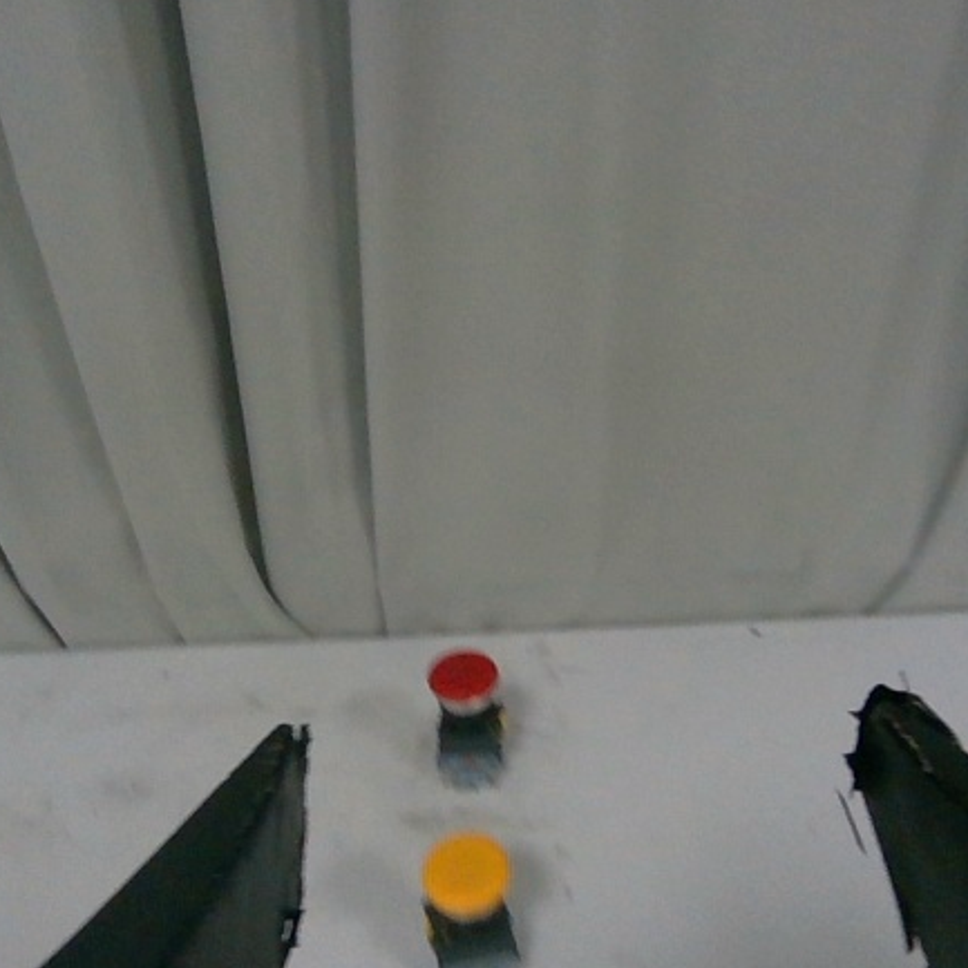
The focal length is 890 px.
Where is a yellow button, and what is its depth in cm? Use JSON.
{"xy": [468, 866], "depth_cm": 37.4}
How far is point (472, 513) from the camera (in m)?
0.52
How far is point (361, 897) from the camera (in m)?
0.45
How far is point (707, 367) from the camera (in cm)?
45.9
